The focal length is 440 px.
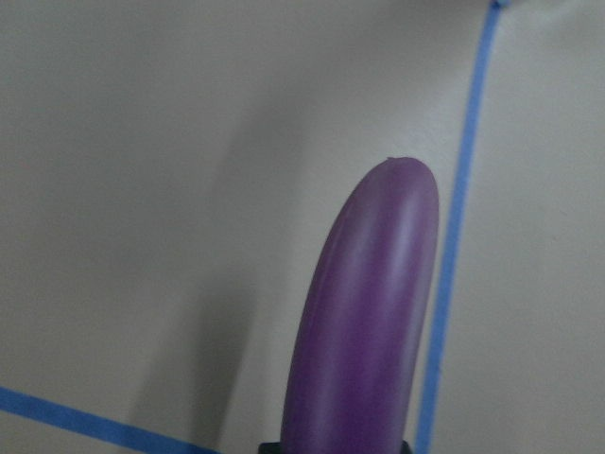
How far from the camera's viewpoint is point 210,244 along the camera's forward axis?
0.811ft

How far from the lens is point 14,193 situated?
23.3cm

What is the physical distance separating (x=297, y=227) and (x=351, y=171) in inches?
2.00

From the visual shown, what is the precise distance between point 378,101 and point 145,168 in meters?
0.154

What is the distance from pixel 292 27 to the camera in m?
0.290

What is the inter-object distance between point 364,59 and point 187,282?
18.7cm

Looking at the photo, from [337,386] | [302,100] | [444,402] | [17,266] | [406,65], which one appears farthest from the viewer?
[406,65]

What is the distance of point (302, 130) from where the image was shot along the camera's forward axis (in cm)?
27.5

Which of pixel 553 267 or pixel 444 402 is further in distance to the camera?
pixel 553 267

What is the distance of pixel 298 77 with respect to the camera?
283mm

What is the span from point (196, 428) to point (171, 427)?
12 millimetres

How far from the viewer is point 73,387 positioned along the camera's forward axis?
21.7 centimetres

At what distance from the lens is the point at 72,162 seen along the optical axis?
9.54 inches

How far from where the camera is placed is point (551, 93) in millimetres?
322

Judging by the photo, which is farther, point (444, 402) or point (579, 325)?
point (579, 325)

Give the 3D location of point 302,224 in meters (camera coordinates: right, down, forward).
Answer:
(0.000, -0.003, 0.261)

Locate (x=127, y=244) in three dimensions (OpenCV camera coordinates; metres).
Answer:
(-0.095, 0.008, 0.238)

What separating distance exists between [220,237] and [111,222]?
5.9 cm

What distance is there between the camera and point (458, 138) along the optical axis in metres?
0.297

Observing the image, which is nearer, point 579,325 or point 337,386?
point 337,386

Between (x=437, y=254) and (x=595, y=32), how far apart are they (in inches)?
9.37

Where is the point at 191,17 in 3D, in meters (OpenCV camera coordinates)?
(-0.070, -0.134, 0.277)

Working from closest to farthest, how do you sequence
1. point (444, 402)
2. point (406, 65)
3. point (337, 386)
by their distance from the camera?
point (337, 386) → point (444, 402) → point (406, 65)
